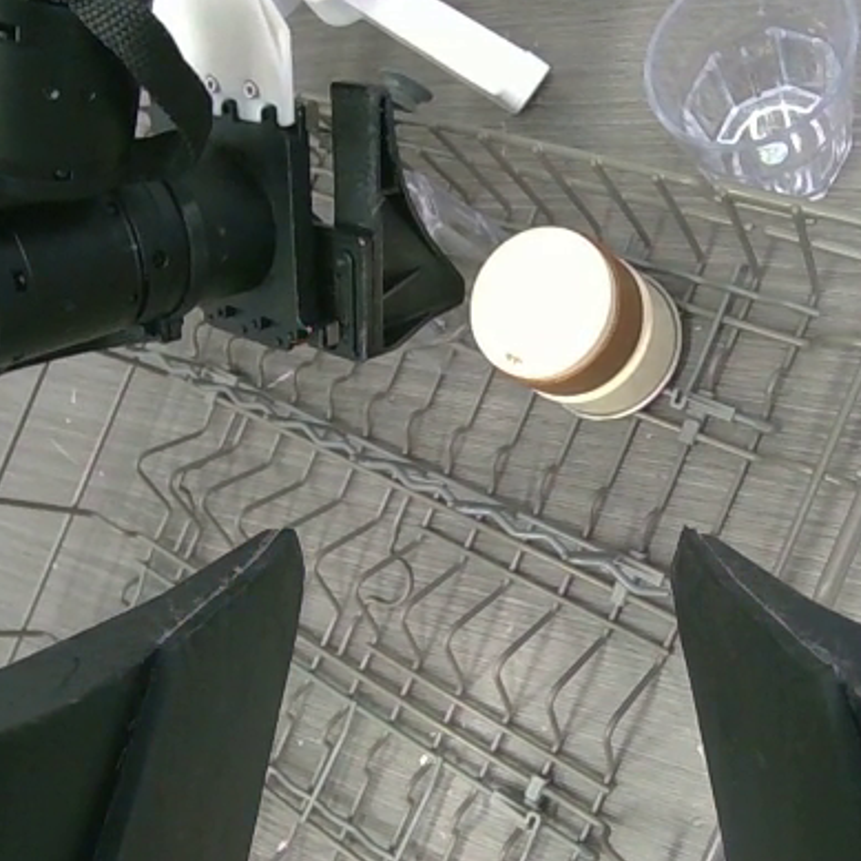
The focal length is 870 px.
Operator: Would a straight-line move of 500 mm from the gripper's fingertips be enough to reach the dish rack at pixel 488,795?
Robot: yes
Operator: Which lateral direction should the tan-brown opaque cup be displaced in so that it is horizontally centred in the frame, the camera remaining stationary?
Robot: left
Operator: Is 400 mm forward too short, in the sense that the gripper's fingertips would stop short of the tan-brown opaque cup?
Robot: no
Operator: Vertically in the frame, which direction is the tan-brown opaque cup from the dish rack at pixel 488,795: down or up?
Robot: up
